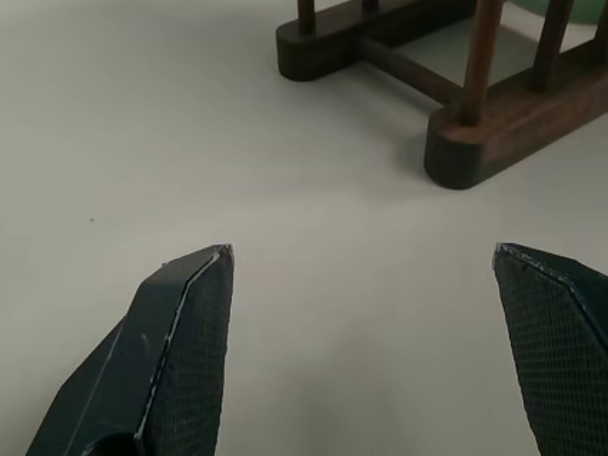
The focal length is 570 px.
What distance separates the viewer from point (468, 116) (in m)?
0.185

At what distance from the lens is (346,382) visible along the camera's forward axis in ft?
0.443

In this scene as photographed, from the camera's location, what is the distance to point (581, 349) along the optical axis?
2.82 inches

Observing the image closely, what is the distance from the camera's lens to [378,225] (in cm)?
18.4

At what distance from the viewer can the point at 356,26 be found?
248mm

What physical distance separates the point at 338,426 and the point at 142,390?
73 mm

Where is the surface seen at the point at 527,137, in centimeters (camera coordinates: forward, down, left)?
(19.7, -3.2, -7.9)

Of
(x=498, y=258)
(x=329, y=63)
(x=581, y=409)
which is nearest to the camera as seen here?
(x=581, y=409)

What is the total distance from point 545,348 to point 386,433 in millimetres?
52

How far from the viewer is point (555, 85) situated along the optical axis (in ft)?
0.671

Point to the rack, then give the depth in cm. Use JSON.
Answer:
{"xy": [475, 142], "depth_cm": 18.2}

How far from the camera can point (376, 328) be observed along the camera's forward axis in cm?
14.8

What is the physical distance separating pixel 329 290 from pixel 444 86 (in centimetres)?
10.1

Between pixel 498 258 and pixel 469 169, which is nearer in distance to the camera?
pixel 498 258

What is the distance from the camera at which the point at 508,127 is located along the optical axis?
18.8 centimetres

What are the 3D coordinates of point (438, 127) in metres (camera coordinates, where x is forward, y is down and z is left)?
(0.188, -0.034, -0.045)

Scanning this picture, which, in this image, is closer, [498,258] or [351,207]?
[498,258]
